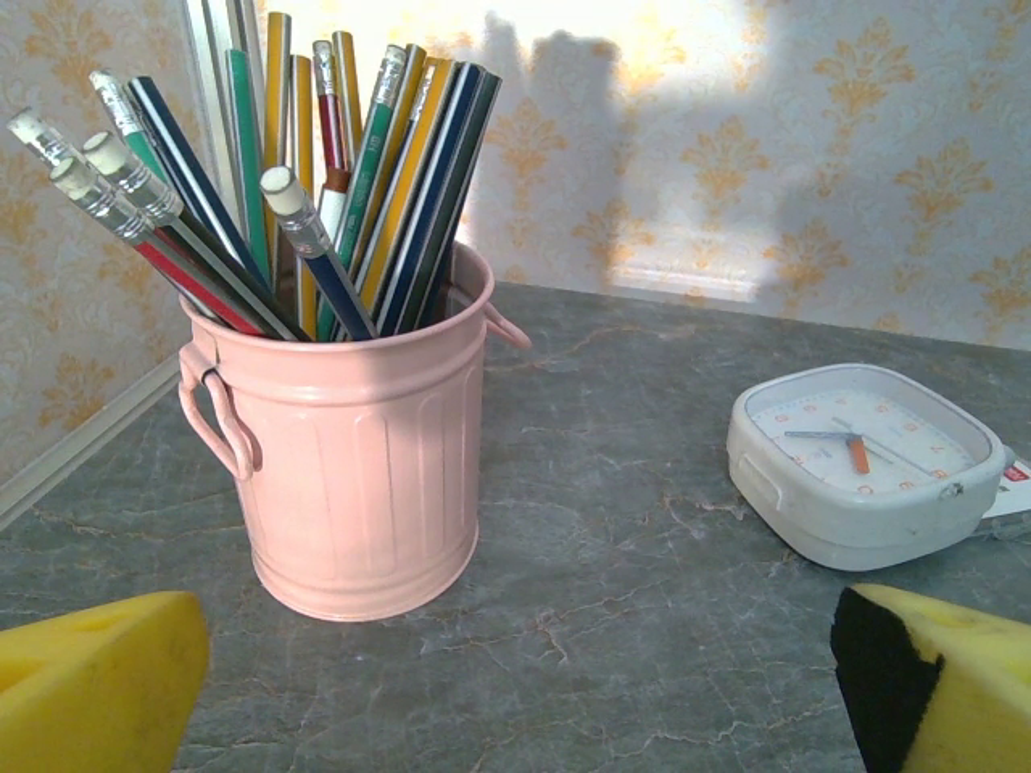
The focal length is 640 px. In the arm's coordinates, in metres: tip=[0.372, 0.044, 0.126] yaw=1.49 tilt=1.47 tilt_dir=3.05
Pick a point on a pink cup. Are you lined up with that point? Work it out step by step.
Pink cup: pixel (348, 469)
Where the gripper would land if lowered straight down: below the picture
Offset right in the picture ≈ -0.046 m
Offset up in the picture ≈ 0.087 m
Picture right, in the arm's axes = (cos(yaw), sin(yaw)) = (cos(1.49), sin(1.49)) = (0.081, 0.997)
Picture up, in the arm's axes = (-sin(yaw), cos(yaw)) = (-0.997, 0.081)
Move = offset right * picture right + offset up * picture up = -0.046 * (0.081, 0.997) + 0.087 * (-0.997, 0.081) = (-0.090, -0.039) m
New position = tip + move = (0.372, 0.044) + (-0.090, -0.039) = (0.282, 0.005) m
Distance to move = sqrt((-0.090)^2 + (-0.039)^2) = 0.098 m
Lined up (within 0.02 m)? 0.098 >= 0.02, so no
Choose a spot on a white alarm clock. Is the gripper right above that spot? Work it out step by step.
White alarm clock: pixel (870, 469)
Where the gripper would land if lowered straight down: below the picture
Offset right in the picture ≈ 0.146 m
Offset up in the picture ≈ 0.136 m
Picture right, in the arm's axes = (cos(yaw), sin(yaw)) = (cos(1.49), sin(1.49)) = (0.081, 0.997)
Picture up, in the arm's axes = (-sin(yaw), cos(yaw)) = (-0.997, 0.081)
Move = offset right * picture right + offset up * picture up = 0.146 * (0.081, 0.997) + 0.136 * (-0.997, 0.081) = (-0.124, 0.157) m
New position = tip + move = (0.372, 0.044) + (-0.124, 0.157) = (0.248, 0.201) m
Distance to move = sqrt((-0.124)^2 + 0.157^2) = 0.200 m
Lined up (within 0.02 m)? 0.200 >= 0.02, so no
